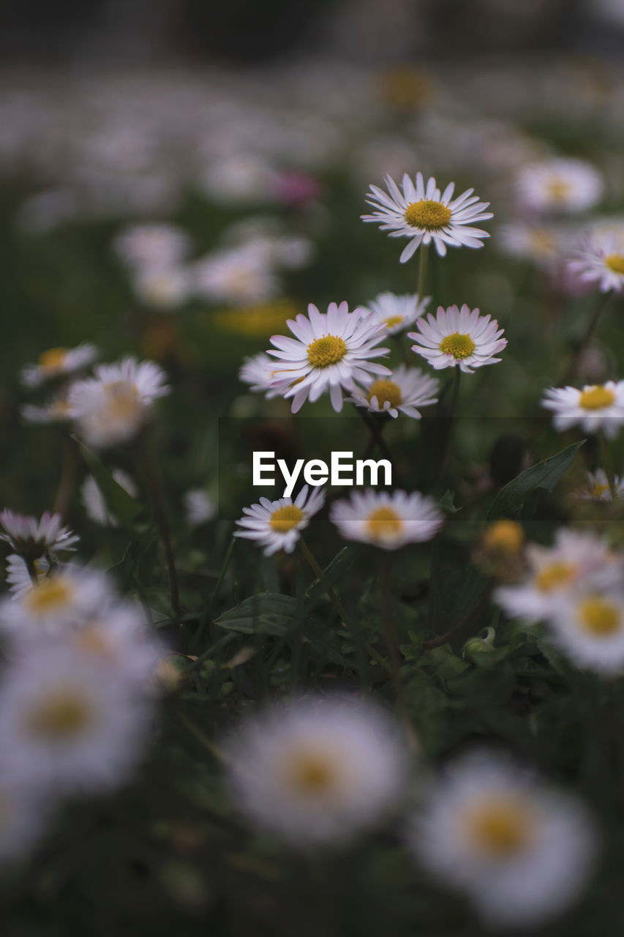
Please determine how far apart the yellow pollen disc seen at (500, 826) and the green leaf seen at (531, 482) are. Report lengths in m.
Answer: 0.079 meters.
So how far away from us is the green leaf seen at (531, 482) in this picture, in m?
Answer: 0.199 meters.
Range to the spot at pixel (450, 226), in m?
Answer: 0.202 meters.
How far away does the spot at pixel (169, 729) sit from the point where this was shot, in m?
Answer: 0.169 meters.
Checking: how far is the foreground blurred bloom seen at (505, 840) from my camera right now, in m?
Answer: 0.132 meters.
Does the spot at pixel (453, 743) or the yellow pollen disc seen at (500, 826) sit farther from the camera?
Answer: The spot at pixel (453, 743).
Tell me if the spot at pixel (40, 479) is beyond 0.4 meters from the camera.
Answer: No.
